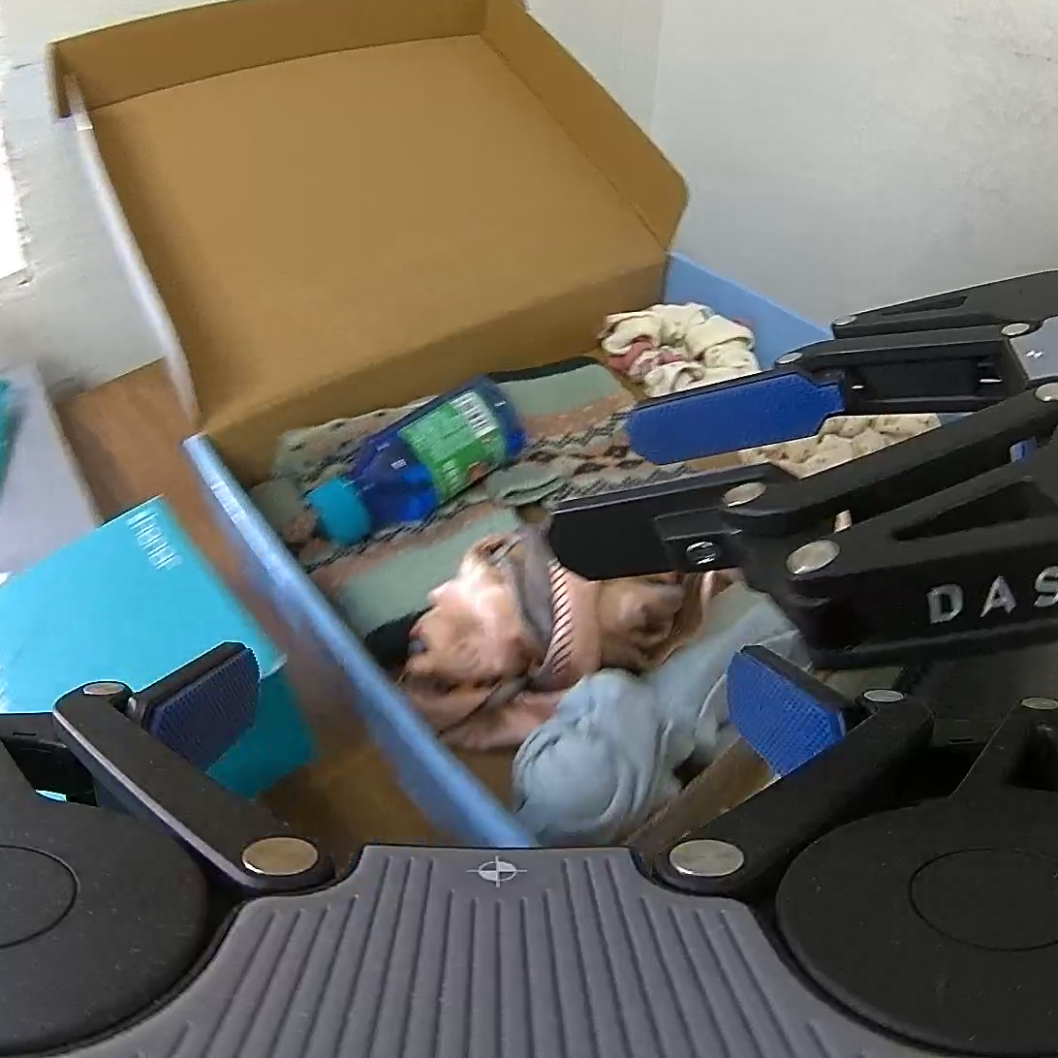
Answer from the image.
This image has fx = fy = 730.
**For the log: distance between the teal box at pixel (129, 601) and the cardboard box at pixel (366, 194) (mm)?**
The estimated distance from the cardboard box at pixel (366, 194) to the teal box at pixel (129, 601) is 286mm.

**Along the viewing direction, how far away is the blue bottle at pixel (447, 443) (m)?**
Looking through the camera, the blue bottle at pixel (447, 443) is about 0.319m away.

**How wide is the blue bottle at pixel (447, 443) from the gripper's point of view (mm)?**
The width of the blue bottle at pixel (447, 443) is 42mm.

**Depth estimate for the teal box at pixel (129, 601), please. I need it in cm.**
Along the camera's viewing axis, the teal box at pixel (129, 601) is 19.8cm out.

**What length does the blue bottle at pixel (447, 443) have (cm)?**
Along its longest axis, the blue bottle at pixel (447, 443) measures 10.2cm.

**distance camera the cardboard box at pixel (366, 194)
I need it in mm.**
The cardboard box at pixel (366, 194) sits 397mm from the camera.

